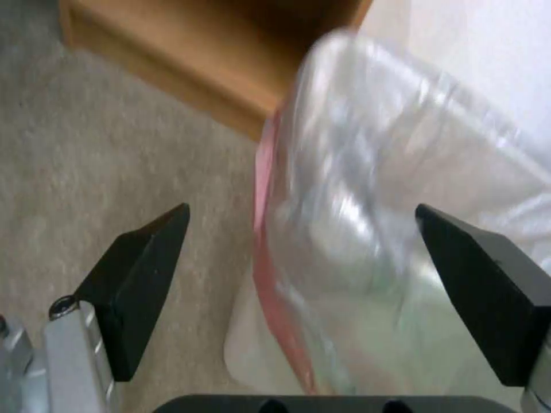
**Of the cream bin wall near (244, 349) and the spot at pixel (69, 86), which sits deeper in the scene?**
spot at pixel (69, 86)

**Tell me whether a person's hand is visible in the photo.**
No, none is visible.

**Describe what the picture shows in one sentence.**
A gripper with two dark fingers is held over a pale bin lined with a clear plastic bag with a pinkish-red band, next to a wooden piece of furniture on a grayish-brown floor.

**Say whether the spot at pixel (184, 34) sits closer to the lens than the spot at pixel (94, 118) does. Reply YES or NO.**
NO

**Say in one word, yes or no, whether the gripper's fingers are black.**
Yes

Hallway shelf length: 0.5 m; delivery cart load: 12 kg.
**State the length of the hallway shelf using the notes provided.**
0.5 m

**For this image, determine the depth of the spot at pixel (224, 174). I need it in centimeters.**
47.9

